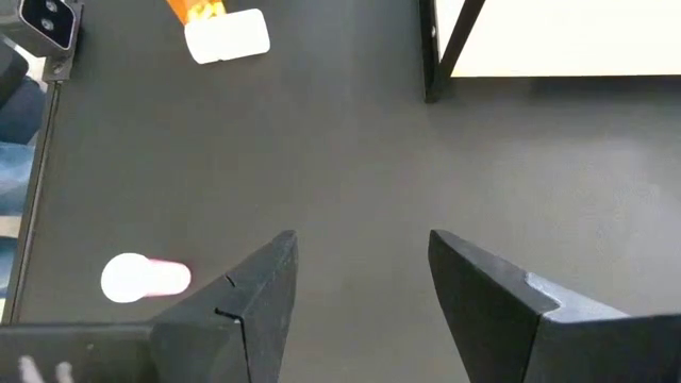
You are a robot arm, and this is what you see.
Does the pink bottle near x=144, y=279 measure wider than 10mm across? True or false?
true
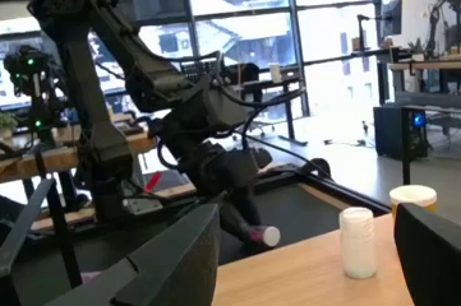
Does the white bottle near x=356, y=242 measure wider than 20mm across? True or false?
true
